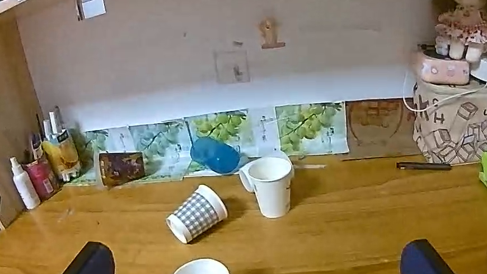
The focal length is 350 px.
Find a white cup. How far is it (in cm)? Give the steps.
Position in the image: (272, 186)
Opposite edges: (257, 158), (289, 208)
Span in the image = √((289 − 257)² + (208 − 158)²) = 59 px
True span ≈ 10.1 cm
Depth = focal length × true span / span in the image = 350 × 10.1 / 59 = 59.9 cm
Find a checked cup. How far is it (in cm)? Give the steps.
Position in the image: (196, 213)
Opposite edges: (173, 234), (219, 197)
Span in the image = √((219 − 173)² + (234 − 197)²) = 59 px
True span ≈ 9.8 cm
Depth = focal length × true span / span in the image = 350 × 9.8 / 59 = 58.1 cm
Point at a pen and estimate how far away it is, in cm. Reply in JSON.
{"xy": [425, 166], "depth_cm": 63.6}
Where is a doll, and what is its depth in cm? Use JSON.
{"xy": [469, 24], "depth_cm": 53.9}
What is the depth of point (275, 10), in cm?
67.2
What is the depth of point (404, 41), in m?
0.671
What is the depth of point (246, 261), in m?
0.503
